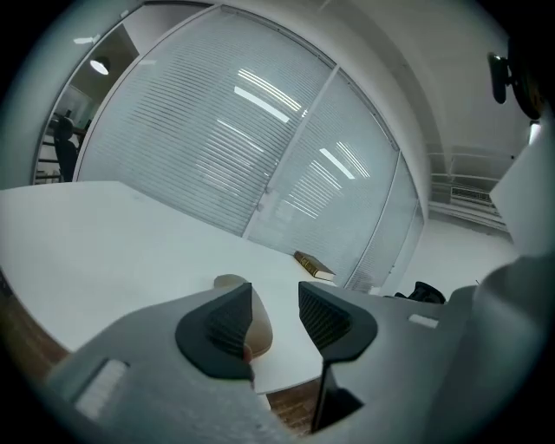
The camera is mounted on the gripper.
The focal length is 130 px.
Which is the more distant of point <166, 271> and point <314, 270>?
point <314, 270>
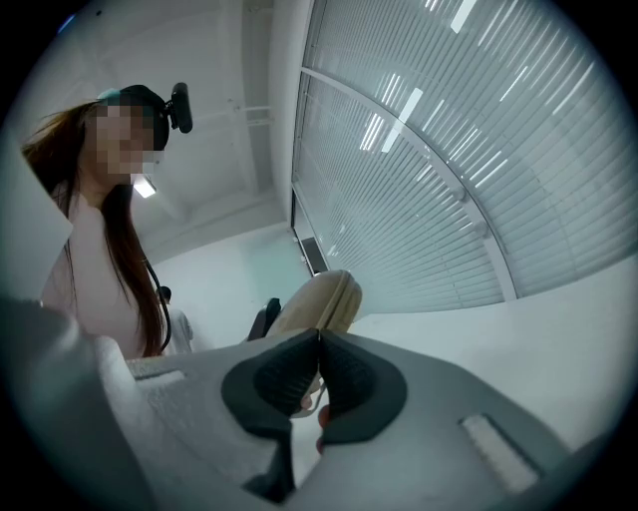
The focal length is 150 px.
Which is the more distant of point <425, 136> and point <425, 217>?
point <425, 217>
